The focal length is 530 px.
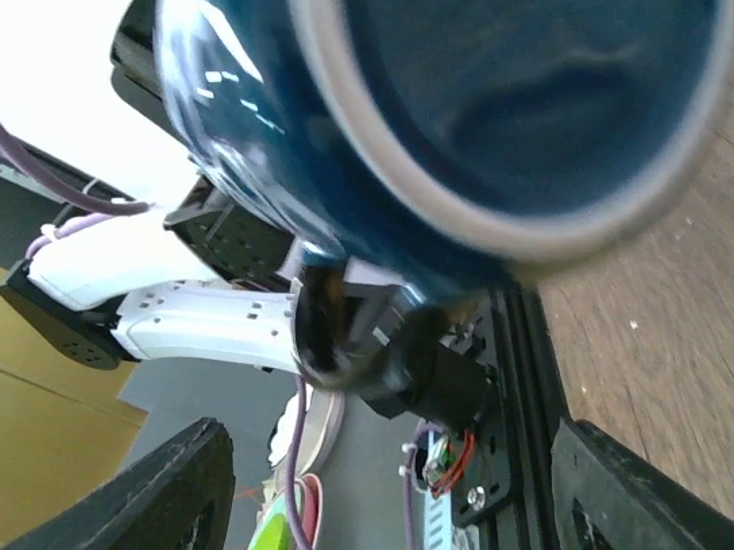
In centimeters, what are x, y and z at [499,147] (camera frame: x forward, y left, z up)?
(7.6, -1.9, 1.9)

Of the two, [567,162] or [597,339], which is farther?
[597,339]

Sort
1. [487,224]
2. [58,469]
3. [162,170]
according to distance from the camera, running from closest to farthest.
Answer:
1. [487,224]
2. [162,170]
3. [58,469]

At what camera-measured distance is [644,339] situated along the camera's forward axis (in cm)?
32.8

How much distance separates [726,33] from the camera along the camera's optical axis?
0.080 m

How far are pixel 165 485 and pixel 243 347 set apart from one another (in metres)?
0.366

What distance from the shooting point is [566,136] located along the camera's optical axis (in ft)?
0.264

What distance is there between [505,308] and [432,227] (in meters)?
0.427

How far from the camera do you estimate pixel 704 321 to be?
11.50 inches

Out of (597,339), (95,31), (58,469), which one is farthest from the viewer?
(58,469)

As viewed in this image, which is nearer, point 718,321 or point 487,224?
point 487,224

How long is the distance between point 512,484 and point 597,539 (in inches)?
12.02

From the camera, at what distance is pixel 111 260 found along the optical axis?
0.378 metres

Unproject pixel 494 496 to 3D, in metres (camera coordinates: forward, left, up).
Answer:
(0.368, -0.089, -0.155)

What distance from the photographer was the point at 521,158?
7.7 cm

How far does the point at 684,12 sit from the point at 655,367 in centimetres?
27.8

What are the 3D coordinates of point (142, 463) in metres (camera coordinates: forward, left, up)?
(0.075, 0.031, -0.026)

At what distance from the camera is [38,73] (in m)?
0.640

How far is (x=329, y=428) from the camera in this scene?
71.9 centimetres

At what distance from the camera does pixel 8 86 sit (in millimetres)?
658

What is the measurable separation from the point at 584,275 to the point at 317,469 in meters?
0.459

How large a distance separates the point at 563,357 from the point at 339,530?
1.152 ft

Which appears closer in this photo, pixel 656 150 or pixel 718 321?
pixel 656 150
